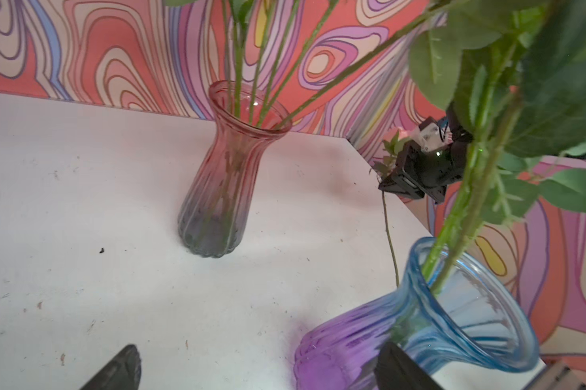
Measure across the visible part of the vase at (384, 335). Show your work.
Physical size: about 22.1 cm
Opposite edges: (294, 367), (509, 292)
Size in pixels = sqrt((509 - 294)^2 + (367 - 292)^2) = 228 px
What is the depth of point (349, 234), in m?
0.56
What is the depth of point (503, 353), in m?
0.19
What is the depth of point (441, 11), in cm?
15.6
